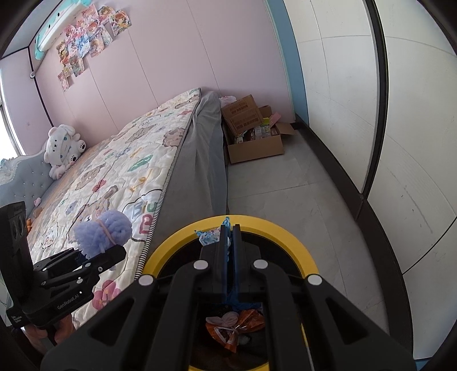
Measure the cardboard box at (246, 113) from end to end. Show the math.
True size ≈ 27.3 cm
Endpoints: (226, 123), (258, 108)
Size in the image = √((258 − 226)² + (123 − 108)²) = 35 px
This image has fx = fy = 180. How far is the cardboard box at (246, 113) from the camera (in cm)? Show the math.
Distance = focal length × true size ÷ size in the image = 180 × 27.3 ÷ 35 = 140.4 cm
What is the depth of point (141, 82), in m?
1.300
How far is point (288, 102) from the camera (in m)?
1.422
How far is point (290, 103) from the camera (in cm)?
143.2
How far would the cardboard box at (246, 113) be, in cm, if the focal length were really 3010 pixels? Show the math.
Distance = focal length × true size ÷ size in the image = 3010 × 27.3 ÷ 35 = 2347.8 cm
